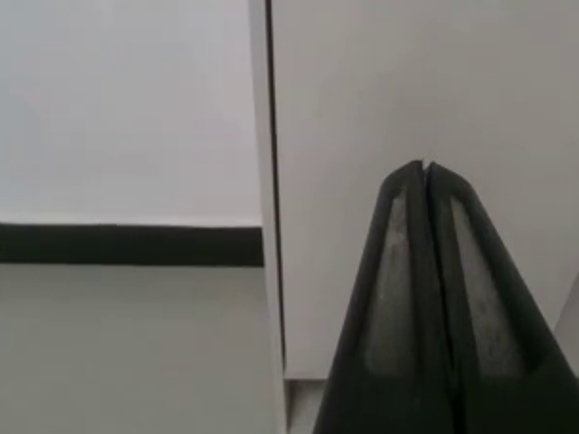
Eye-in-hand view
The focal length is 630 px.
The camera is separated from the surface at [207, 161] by 72.8 centimeters.
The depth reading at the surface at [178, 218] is 78.5 centimeters.
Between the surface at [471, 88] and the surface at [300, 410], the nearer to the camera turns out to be the surface at [471, 88].
